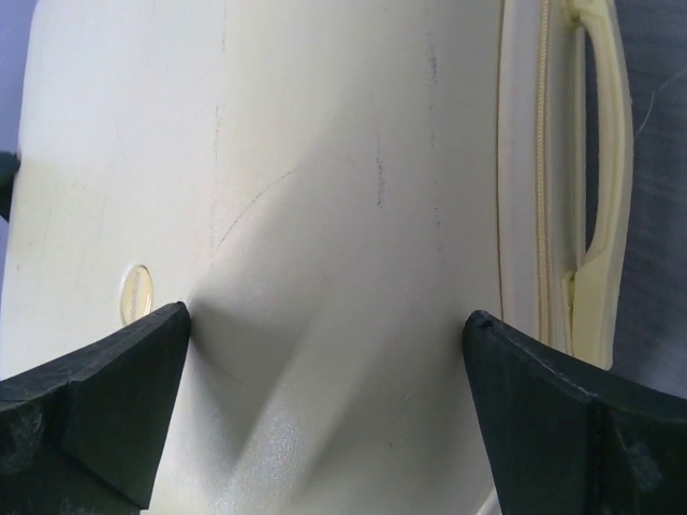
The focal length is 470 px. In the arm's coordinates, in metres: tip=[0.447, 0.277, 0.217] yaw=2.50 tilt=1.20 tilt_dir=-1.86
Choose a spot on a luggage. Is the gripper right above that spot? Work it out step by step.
Luggage: at (280, 149)
Spot straight below the gripper: (324, 319)
Offset right in the picture ≈ 0.006 m, after correcting for the viewing angle (in raw pixels, the point is left of the landing spot)
Offset up in the picture ≈ 0.049 m
Picture right, in the arm's axes = (cos(yaw), sin(yaw)) = (cos(2.50), sin(2.50)) = (-0.801, 0.598)
Picture up, in the arm's axes = (-sin(yaw), cos(yaw)) = (-0.598, -0.801)
Move = offset right * picture right + offset up * picture up = 0.006 * (-0.801, 0.598) + 0.049 * (-0.598, -0.801) = (-0.034, -0.036) m
Goal = tip + move = (0.447, 0.277) + (-0.034, -0.036) = (0.413, 0.241) m
Length of the move = sqrt((-0.034)^2 + (-0.036)^2) = 0.050 m
Lined up (within 0.02 m)? 0.050 >= 0.02, so no
